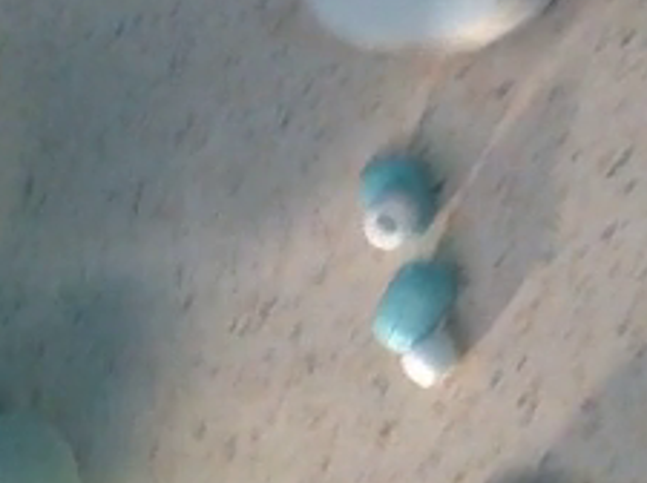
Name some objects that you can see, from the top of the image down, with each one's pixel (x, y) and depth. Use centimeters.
1. blue plastic object: [398, 196]; 25.4 cm
2. blue plastic object: [421, 297]; 25.0 cm

